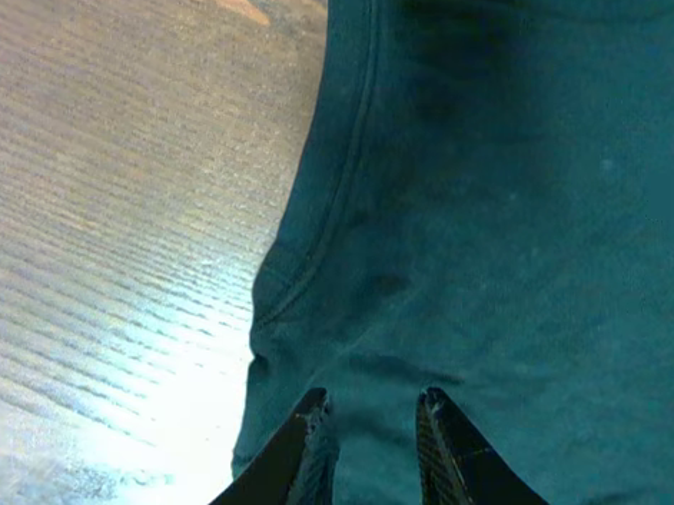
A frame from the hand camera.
Query: Find the depth of the bluer garment at (550, 255).
Result: Approx. 21.0 centimeters
Query: Relative to the gripper, how far over to the left or right is the bluer garment at (550, 255)?
Result: Right: 7.9 centimeters
